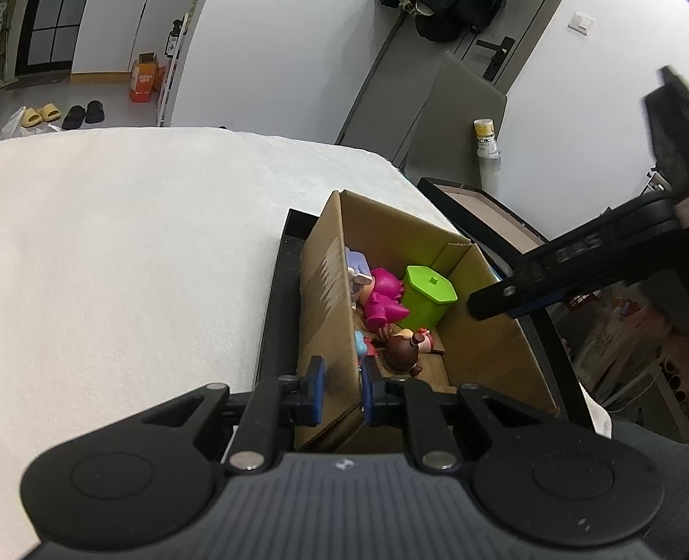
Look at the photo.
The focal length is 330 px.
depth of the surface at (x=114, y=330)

0.203 m

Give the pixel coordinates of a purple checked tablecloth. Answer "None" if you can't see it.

None

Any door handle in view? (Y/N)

Y

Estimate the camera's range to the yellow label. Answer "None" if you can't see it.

0.878 m

